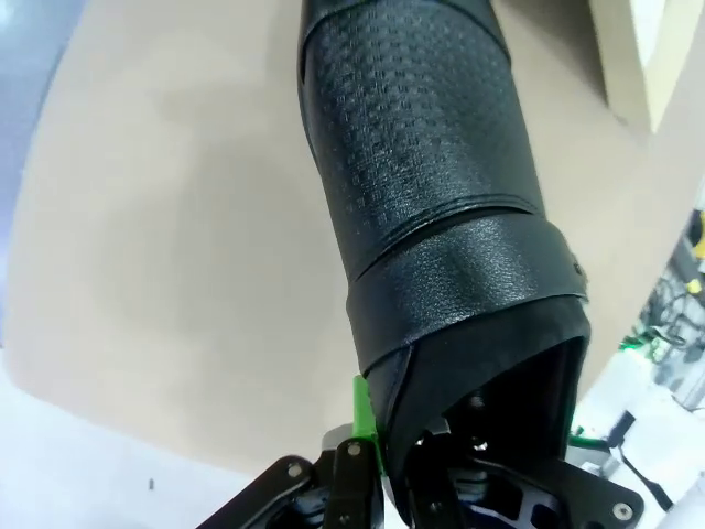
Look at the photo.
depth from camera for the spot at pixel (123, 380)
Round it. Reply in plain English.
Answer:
In this image, the depth of the spot at pixel (123, 380) is roughly 11 inches.
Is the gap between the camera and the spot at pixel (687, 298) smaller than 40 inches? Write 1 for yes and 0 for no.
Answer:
1
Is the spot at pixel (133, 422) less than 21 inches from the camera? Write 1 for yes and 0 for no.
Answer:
1
